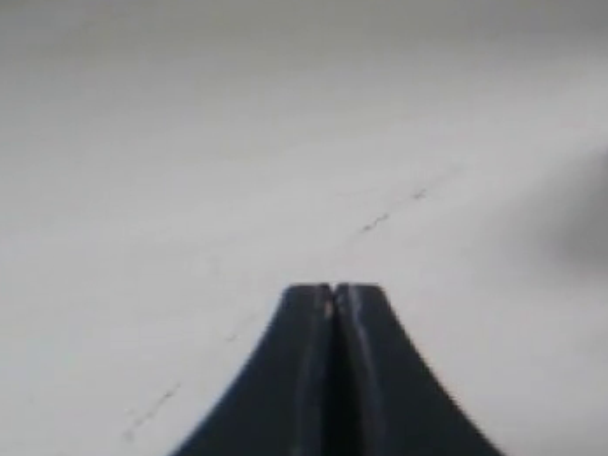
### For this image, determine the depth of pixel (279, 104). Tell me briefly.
Measured from the camera, pixel (279, 104) is 46.3cm away.

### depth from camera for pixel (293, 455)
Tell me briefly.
The z-distance from the camera to pixel (293, 455) is 7.9cm.

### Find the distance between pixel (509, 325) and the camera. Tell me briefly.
Looking through the camera, pixel (509, 325) is about 31.7cm away.

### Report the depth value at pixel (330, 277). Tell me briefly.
The camera sees pixel (330, 277) at a depth of 35.8cm.

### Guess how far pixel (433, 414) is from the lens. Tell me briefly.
From where the picture was taken, pixel (433, 414) is about 8.6cm away.

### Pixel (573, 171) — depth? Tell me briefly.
The distance between the lens and pixel (573, 171) is 36.5cm.

